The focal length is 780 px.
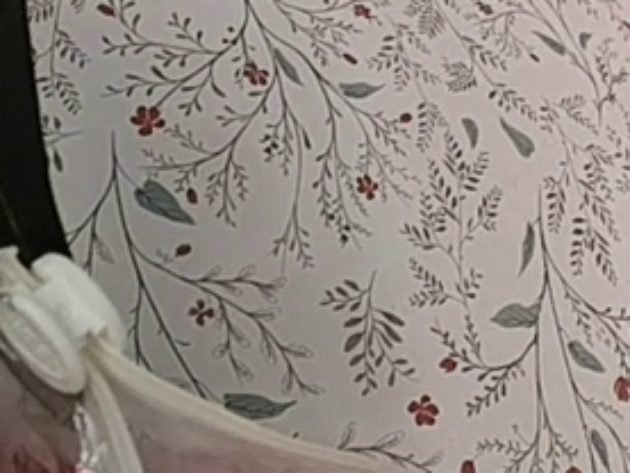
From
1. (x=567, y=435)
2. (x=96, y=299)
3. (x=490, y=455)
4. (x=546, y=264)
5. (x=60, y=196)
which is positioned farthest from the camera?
(x=546, y=264)

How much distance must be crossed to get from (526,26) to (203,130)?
29.7cm

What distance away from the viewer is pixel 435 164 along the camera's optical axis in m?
0.465

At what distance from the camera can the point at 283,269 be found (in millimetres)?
390

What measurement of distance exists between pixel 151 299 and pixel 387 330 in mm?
124

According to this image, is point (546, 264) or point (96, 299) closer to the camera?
point (96, 299)

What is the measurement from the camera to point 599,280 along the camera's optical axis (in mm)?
480

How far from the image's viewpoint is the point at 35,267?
0.312ft

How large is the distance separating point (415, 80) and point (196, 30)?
5.64 inches

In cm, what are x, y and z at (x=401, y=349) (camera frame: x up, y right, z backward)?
(-5.7, 4.5, -39.8)

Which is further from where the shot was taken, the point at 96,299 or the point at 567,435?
the point at 567,435

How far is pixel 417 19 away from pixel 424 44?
0.075 feet

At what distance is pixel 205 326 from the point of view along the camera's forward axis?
36.0cm

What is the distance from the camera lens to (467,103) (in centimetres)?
50.2

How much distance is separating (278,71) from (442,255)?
0.142m

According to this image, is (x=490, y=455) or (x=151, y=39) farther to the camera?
(x=151, y=39)

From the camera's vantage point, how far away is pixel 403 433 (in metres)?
0.377

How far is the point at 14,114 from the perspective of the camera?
0.333 ft

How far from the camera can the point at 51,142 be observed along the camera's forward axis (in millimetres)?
371

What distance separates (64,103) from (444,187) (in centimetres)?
22.3

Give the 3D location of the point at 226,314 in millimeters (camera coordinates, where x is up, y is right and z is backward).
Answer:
(-37, -42, -367)

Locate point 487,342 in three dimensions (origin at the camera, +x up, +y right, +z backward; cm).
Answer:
(-5.7, 9.7, -42.2)

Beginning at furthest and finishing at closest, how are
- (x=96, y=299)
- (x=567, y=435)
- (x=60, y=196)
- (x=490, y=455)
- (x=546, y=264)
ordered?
(x=546, y=264), (x=567, y=435), (x=490, y=455), (x=60, y=196), (x=96, y=299)
